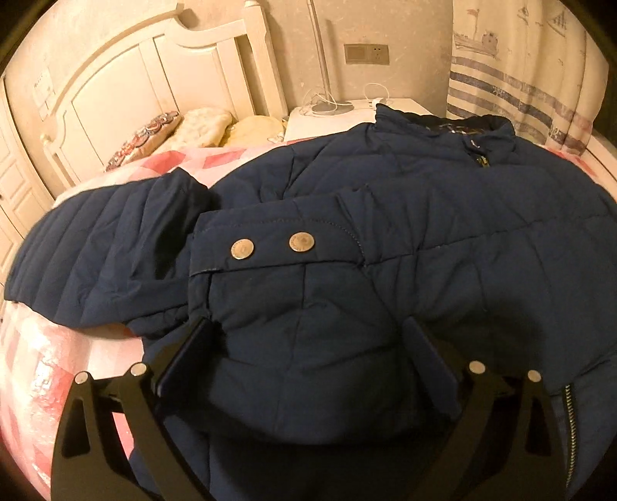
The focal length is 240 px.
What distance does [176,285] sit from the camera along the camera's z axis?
12.1cm

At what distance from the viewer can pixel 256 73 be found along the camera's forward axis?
2.245 feet

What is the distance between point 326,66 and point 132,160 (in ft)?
2.436

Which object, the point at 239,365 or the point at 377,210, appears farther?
the point at 377,210

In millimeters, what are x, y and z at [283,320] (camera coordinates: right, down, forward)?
(-10, 28, 97)

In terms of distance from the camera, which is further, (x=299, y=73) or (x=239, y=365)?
(x=299, y=73)

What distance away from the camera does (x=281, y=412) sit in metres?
0.075

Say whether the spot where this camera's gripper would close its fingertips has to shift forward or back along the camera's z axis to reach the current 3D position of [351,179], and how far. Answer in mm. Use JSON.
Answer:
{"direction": "forward", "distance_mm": 35}

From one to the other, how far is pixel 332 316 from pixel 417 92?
103.2cm

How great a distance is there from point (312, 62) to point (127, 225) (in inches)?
34.41

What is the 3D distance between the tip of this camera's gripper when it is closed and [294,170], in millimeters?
115

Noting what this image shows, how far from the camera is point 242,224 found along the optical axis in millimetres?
122

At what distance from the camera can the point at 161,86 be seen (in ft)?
2.120

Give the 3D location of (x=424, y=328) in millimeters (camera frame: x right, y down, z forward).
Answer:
(48, 31, 85)

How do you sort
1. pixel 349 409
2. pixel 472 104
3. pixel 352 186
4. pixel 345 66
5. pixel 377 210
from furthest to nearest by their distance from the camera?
pixel 345 66
pixel 472 104
pixel 352 186
pixel 377 210
pixel 349 409

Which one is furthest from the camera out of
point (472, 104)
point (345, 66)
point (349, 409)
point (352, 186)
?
point (345, 66)

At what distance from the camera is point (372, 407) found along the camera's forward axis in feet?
0.245

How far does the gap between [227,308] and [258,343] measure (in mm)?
21

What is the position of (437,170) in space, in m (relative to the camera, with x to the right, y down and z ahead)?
(0.100, -0.063, 0.154)

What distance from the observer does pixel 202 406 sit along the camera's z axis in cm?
7.7

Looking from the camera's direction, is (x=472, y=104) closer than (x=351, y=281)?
No

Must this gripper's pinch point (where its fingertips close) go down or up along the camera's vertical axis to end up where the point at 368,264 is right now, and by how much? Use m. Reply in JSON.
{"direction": "up", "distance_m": 0.030}

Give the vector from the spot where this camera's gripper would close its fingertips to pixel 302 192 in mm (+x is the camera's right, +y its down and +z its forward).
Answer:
(-3, -78, 35)

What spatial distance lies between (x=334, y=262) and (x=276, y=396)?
0.064 m

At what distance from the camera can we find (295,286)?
10.3cm

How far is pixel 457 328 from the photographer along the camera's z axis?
91 millimetres

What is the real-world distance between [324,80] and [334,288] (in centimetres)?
90.6
